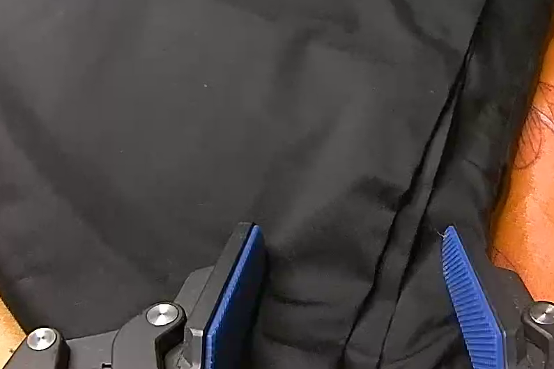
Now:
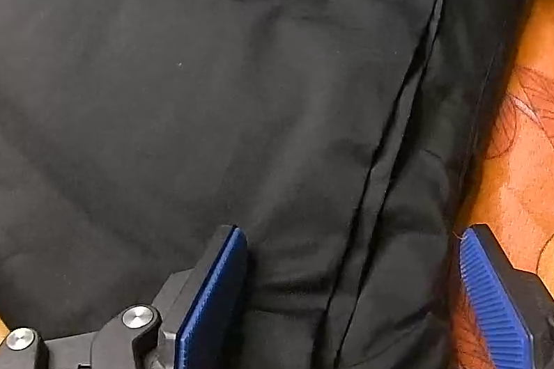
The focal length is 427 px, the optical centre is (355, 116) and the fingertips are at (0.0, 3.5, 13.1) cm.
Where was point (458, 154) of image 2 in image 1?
[493, 164]
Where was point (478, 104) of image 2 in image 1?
[510, 117]
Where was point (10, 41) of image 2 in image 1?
[27, 37]
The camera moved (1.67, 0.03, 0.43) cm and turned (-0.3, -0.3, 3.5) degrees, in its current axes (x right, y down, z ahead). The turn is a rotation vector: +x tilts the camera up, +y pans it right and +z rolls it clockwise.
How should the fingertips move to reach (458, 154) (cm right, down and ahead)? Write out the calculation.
Same point in image 1: (493, 164)
Lens distortion: too large to triangulate
Depth by eye ≈ 15.1 cm
Right of the camera = (x − centre x) × depth / focal length = (458 − 355) × 15.1 / 427 = 3.6 cm
Down from the camera = (y − centre y) × depth / focal length = (154 − 116) × 15.1 / 427 = 1.3 cm
From the fingertips = (right, down, depth) − fingertips = (3.6, 1.3, 15.1) − (0.0, 3.5, 13.1) = (3.6, -2.2, 2.0) cm
If I closed now, would that point be between the fingertips? no
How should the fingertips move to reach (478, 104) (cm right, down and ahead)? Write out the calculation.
Same point in image 1: (510, 117)
Lens distortion: too large to triangulate
Depth by eye ≈ 17.1 cm
Right of the camera ≈ 5.1 cm
Down from the camera ≈ -0.5 cm
From the fingertips = (right, down, depth) − fingertips = (5.1, -0.5, 17.1) − (0.0, 3.5, 13.1) = (5.1, -4.0, 4.0) cm
If I closed now, would that point be between the fingertips? no
